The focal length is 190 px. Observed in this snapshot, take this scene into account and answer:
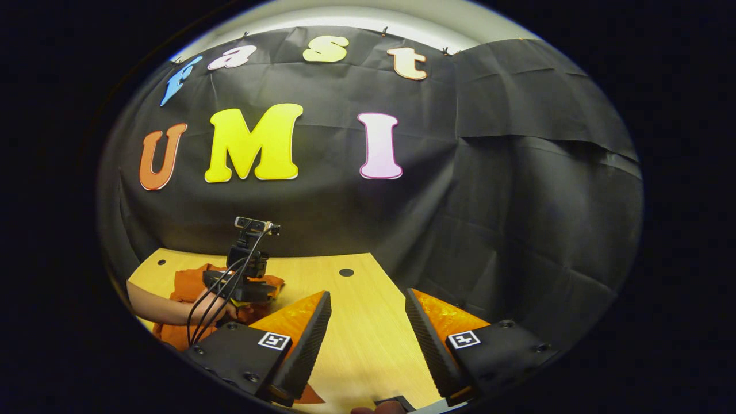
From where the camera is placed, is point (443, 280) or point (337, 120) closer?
point (337, 120)

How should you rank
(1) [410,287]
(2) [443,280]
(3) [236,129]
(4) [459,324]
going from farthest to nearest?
(1) [410,287], (2) [443,280], (3) [236,129], (4) [459,324]

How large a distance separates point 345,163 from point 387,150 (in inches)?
6.87

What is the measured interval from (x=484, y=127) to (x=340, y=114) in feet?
1.98

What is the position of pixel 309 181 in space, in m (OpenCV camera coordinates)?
(-0.210, -0.120, 0.611)

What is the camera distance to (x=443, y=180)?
0.79m

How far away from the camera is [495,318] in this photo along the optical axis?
49.2cm

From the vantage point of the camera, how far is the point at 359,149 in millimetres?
648

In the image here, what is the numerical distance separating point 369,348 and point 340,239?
0.50 metres

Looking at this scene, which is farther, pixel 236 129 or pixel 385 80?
pixel 385 80

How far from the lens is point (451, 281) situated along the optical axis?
2.418 ft

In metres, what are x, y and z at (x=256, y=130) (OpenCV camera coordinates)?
(-0.396, -0.325, 0.498)

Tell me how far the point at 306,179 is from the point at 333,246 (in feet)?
1.08

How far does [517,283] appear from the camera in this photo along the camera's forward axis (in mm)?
463

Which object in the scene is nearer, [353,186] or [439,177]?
[353,186]

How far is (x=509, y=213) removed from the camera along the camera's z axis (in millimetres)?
539

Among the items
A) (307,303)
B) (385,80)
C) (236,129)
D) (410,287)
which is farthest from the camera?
(410,287)

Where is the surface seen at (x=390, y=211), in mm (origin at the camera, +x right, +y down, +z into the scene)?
(88, 0, 768)

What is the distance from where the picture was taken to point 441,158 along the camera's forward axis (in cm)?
76.5

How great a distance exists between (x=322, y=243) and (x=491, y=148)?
0.83 metres

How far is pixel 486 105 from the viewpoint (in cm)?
56.6

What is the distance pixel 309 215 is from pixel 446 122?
787 millimetres

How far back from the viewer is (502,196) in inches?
22.24
